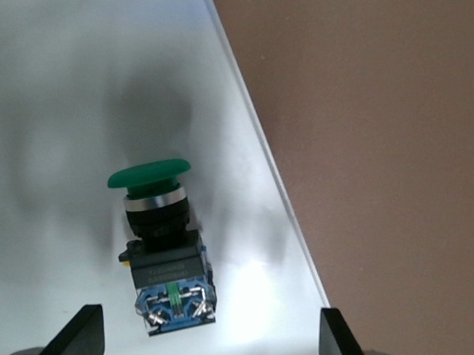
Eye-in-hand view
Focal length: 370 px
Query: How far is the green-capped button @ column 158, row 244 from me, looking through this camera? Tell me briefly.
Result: About 208 mm from the camera.
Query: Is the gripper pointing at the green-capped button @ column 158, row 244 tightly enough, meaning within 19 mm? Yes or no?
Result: No
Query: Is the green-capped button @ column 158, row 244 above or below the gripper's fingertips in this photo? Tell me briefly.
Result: The green-capped button @ column 158, row 244 appears above the gripper's fingertips in the photo.
